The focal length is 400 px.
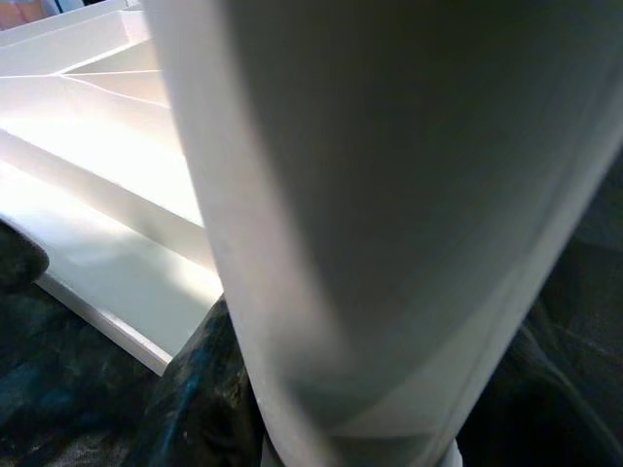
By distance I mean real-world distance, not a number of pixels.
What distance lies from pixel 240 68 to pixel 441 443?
0.061 m

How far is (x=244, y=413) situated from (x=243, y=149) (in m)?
0.040

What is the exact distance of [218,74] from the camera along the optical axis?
0.138 feet

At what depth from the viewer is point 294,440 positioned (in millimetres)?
63

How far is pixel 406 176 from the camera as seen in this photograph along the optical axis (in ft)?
0.143

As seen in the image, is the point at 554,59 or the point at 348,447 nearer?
the point at 554,59

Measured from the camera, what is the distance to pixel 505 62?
0.121 ft

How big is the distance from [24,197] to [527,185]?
22.7cm

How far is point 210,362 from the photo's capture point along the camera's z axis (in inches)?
2.36

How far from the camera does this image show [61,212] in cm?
18.6

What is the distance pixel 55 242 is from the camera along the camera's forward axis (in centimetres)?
16.9

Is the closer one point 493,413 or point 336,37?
point 336,37

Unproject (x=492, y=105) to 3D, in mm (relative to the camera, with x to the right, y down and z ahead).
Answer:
(18, -12, 39)

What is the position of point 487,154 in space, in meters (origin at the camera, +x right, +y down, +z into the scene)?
(0.019, -0.008, 0.042)

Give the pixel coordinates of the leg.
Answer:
(389, 196)

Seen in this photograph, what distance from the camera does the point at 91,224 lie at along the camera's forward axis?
7.00 inches
